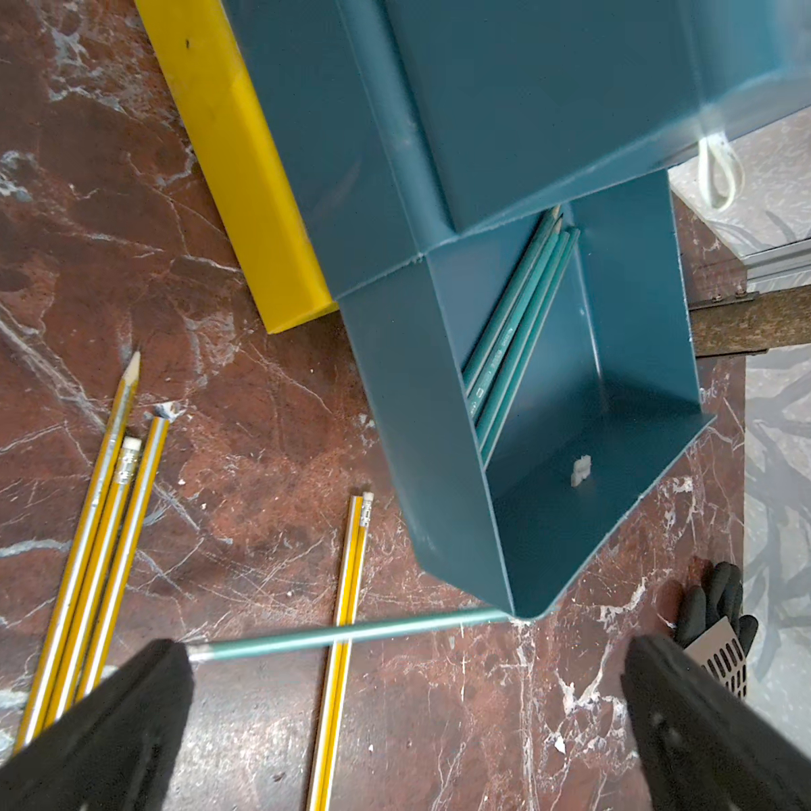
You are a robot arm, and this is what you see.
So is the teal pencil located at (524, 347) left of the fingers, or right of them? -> right
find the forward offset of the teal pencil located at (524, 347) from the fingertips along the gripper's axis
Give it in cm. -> 17.3
